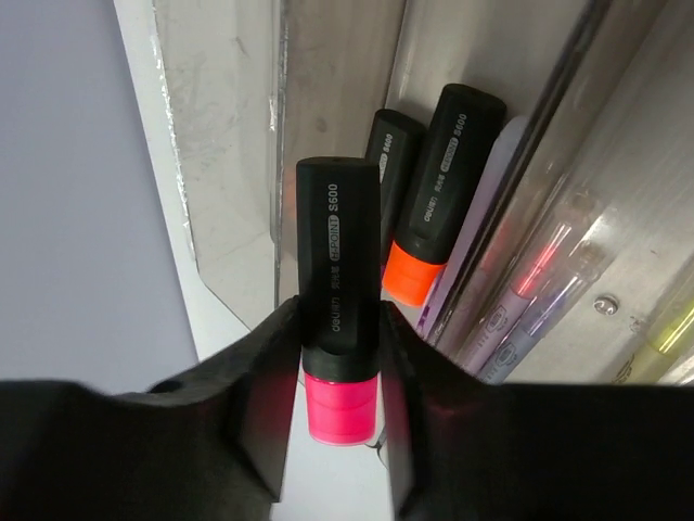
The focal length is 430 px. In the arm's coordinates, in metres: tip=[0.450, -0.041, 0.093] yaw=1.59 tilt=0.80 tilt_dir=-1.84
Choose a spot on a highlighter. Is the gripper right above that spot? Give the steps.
Highlighter: at (339, 271)
Spot straight below the gripper: (438, 242)
Gap right in the picture ≈ 0.006 m (as if seen from straight overhead; perspective puts the point's pixel left of the landing spot)
Gap up in the picture ≈ 0.025 m (as if seen from straight overhead; perspective puts the point's pixel below the landing spot)
Picture right, in the arm's axes = (cos(yaw), sin(yaw)) = (cos(1.59), sin(1.59)) = (-0.019, 1.000)
Picture up, in the arm's axes = (-sin(yaw), cos(yaw)) = (-1.000, -0.019)
Move = gap right × picture right + gap up × picture up = 0.006 × (-0.019, 1.000) + 0.025 × (-1.000, -0.019) = (-0.025, 0.006) m
Target = tip + move = (0.450, -0.041) + (-0.025, 0.006) = (0.425, -0.035) m
Length of the move = √((-0.025)² + 0.006²) = 0.026 m
Lined up (within 0.02 m)? 0.026 ≥ 0.02, so no
